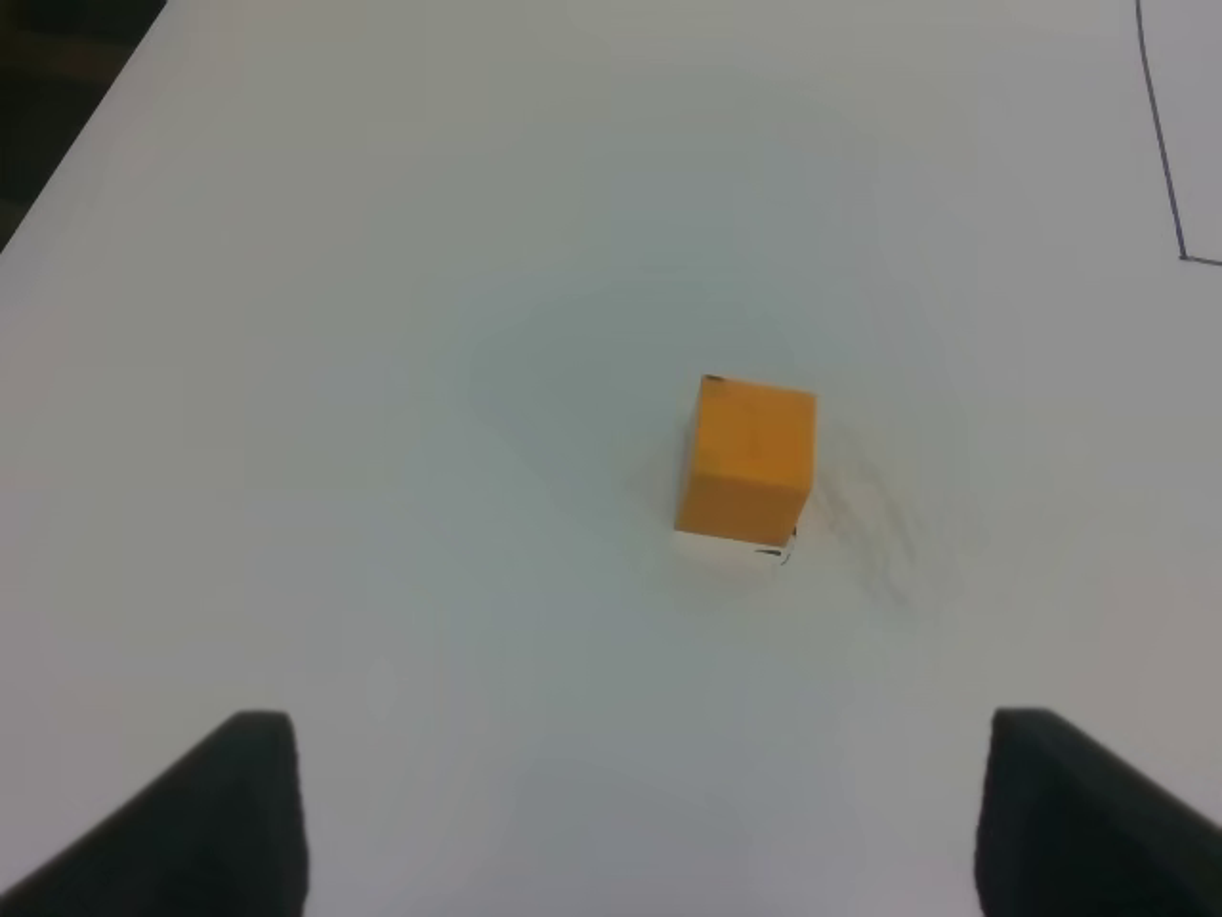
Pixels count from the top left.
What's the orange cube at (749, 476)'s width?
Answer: Around 0.039 metres across.
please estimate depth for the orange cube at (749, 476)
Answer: Somewhere near 0.365 metres.
